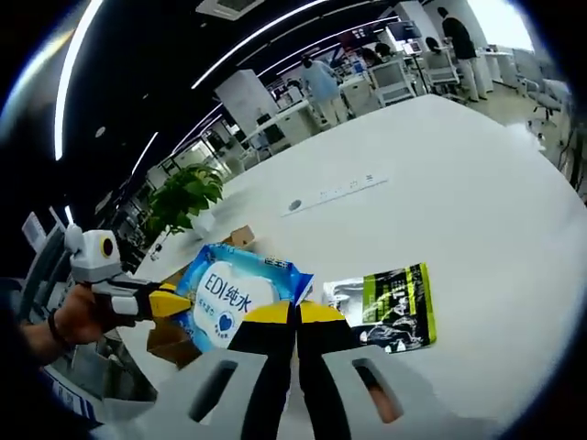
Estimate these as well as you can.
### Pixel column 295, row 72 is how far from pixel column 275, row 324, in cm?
662.5 centimetres.

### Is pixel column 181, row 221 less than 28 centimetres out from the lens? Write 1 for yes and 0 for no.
0

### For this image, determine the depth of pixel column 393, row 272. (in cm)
24.5 centimetres.

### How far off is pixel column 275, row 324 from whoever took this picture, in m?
0.084 metres.

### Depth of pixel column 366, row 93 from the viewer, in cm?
219.0 centimetres.

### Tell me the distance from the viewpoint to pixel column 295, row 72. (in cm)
485.9 centimetres.

